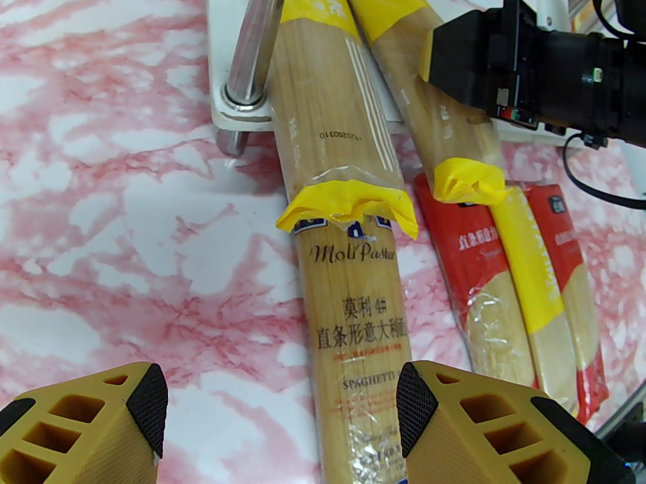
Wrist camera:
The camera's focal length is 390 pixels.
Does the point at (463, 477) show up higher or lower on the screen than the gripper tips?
lower

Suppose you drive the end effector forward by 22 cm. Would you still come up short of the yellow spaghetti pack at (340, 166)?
no

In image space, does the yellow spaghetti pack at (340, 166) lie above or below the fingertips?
above

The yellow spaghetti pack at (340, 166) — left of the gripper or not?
no

